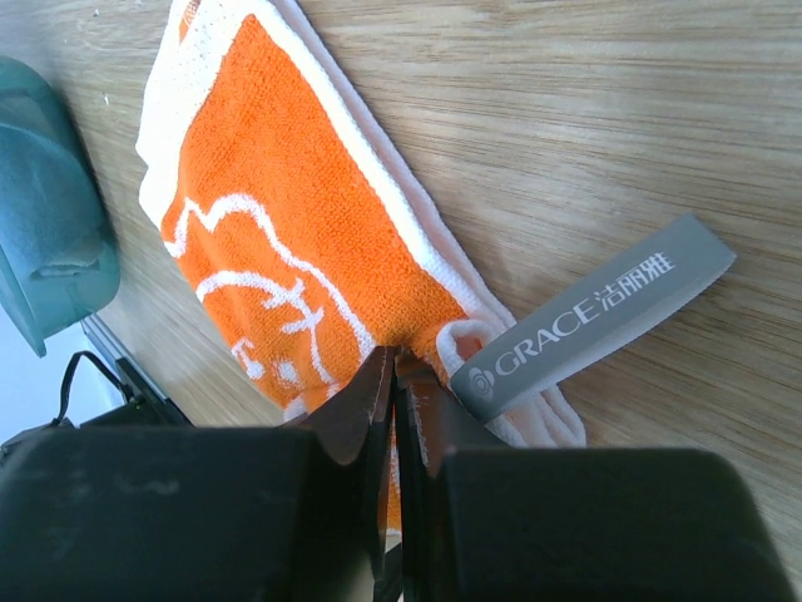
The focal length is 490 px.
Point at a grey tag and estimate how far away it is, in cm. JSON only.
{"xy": [614, 306], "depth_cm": 9.3}
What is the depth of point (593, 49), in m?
0.089
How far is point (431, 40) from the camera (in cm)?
11.4
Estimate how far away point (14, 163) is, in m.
0.338
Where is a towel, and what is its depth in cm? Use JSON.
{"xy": [305, 235], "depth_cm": 15.3}
